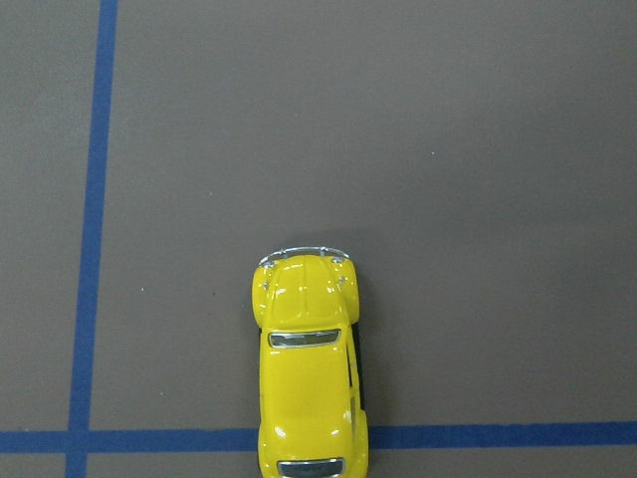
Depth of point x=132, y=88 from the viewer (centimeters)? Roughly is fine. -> 24 centimeters.
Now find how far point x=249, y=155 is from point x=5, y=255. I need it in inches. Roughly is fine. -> 5 inches.
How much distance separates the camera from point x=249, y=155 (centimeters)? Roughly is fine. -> 24 centimeters.
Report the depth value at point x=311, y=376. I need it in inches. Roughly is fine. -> 7 inches.
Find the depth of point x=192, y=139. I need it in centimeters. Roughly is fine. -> 24 centimeters.
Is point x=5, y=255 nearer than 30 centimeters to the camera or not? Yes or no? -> Yes.
